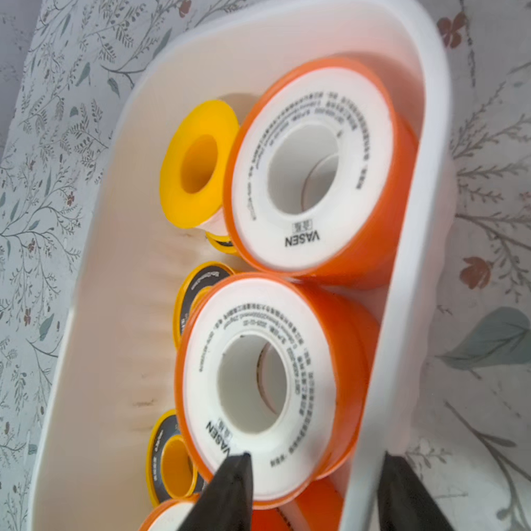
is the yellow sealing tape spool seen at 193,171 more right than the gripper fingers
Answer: nope
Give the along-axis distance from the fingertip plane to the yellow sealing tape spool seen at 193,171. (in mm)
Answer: I'd say 116mm.
